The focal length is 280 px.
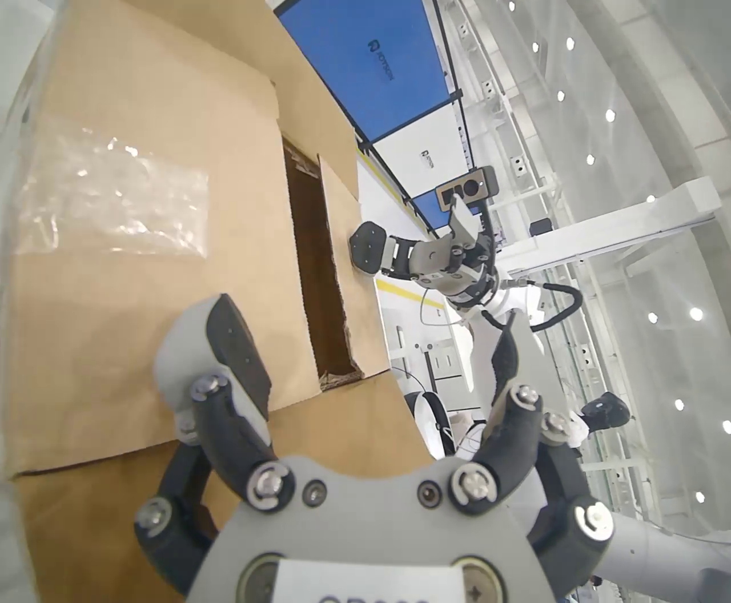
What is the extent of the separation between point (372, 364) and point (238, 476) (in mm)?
233

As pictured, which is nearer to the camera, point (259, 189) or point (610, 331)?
point (259, 189)

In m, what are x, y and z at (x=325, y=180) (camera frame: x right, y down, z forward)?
(-0.050, -0.134, 0.297)

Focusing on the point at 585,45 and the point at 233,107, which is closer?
the point at 233,107

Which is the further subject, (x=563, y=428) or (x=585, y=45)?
(x=585, y=45)

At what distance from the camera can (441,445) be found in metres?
1.767

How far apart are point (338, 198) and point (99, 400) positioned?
0.279 metres

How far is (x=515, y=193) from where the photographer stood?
5.245 meters

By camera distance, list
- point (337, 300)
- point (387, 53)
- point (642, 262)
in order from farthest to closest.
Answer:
1. point (642, 262)
2. point (387, 53)
3. point (337, 300)

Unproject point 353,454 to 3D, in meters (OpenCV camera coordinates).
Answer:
(-0.014, 0.117, 0.207)

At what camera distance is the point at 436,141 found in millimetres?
3356

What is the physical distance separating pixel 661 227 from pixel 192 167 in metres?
5.703

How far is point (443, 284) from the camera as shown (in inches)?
11.78

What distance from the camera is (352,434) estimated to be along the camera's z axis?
0.217 meters

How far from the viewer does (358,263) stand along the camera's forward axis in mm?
294

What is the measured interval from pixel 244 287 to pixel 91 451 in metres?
0.102

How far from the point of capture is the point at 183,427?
0.077 metres

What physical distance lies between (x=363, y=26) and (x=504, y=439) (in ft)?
9.547

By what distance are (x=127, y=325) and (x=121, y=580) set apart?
9.1cm

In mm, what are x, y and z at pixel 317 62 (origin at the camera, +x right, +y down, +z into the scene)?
(-463, -2024, 2205)

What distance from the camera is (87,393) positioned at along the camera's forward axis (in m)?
0.093

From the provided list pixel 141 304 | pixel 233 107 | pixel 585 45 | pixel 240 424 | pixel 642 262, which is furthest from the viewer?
pixel 642 262

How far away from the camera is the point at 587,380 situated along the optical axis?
4.996 meters
